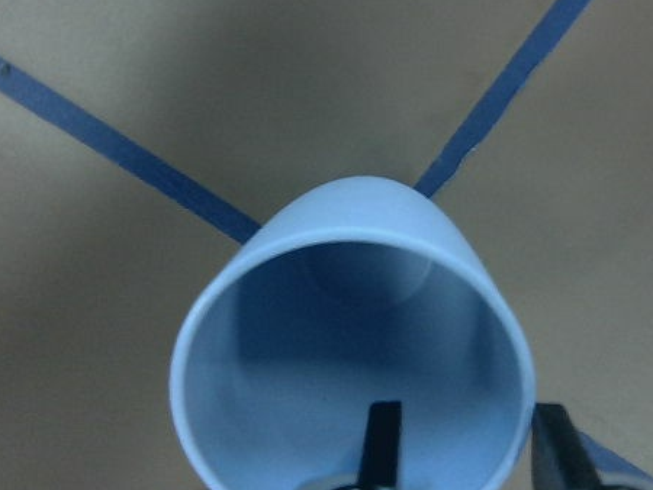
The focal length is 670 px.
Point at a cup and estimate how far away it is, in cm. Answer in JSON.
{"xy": [359, 300], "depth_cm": 25.0}
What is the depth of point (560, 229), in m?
0.255
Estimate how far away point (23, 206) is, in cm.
23.3
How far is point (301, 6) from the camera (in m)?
0.226
